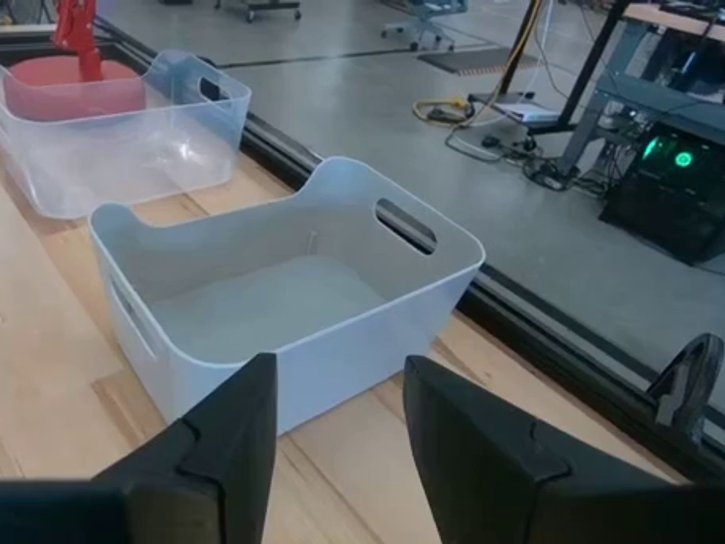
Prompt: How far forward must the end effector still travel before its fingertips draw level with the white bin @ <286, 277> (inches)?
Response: about 10.4 in

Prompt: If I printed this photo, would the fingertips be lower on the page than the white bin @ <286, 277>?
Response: yes

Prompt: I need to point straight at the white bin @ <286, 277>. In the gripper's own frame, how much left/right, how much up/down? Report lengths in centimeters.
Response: left: 1.6 cm and down: 7.2 cm

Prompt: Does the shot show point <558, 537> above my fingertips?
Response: no

